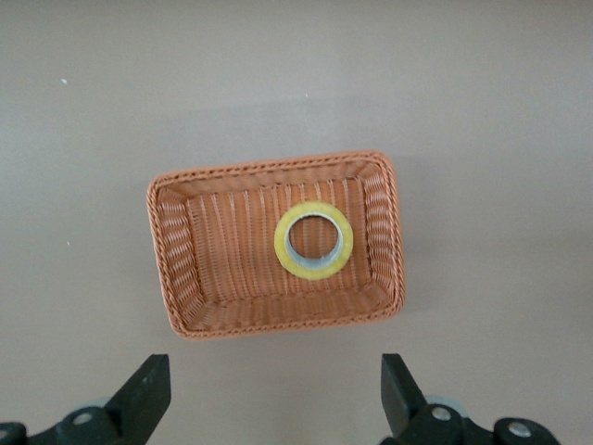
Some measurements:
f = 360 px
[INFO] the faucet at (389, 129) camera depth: no faucet in this image
